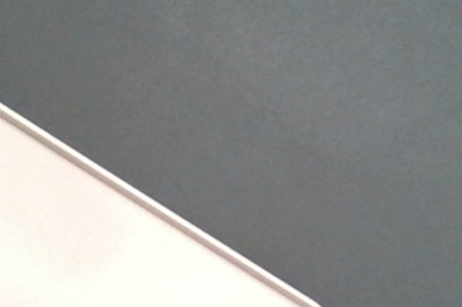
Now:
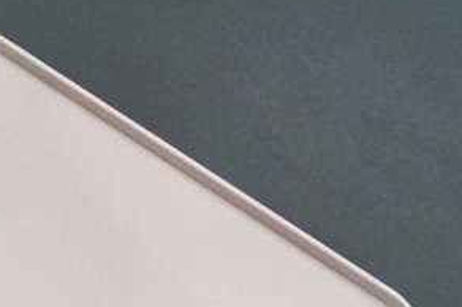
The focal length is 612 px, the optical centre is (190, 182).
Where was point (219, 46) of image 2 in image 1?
[160, 77]
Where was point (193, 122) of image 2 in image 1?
[137, 150]
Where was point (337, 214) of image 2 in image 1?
[266, 232]
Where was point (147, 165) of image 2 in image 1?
[95, 192]
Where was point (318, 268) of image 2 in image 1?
[249, 280]
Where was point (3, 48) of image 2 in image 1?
out of view
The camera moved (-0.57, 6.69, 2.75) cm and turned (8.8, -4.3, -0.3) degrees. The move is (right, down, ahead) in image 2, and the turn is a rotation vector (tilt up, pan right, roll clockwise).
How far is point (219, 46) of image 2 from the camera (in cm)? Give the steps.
Match in image 1: (160, 77)
Lens distortion: small
With the camera's turn undone = (160, 77) rotated by (-8.8, 4.3, 0.3) degrees = (206, 172)
Shift in y = 172 - 46 = 126 px
Pixels from centre = 172 - 182 = -10 px
Depth = (focal length × move down - pixels from centre × move ahead) / shift = (612 × 6.69 - (-10) × 2.75) / 126 = (4094.28 - (-27.5)) / 126 = 4121.78 / 126 = 32.7 cm
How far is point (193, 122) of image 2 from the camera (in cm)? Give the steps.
Match in image 1: (137, 150)
Lens distortion: small
With the camera's turn undone = (137, 150) rotated by (-8.8, 4.3, 0.3) degrees = (183, 244)
Shift in y = 244 - 122 = 122 px
Pixels from centre = 244 - 182 = 62 px
Depth = (focal length × move down - pixels from centre × move ahead) / shift = (612 × 6.69 - 62 × 2.75) / 122 = (4094.28 - 170.5) / 122 = 3923.78 / 122 = 32.2 cm
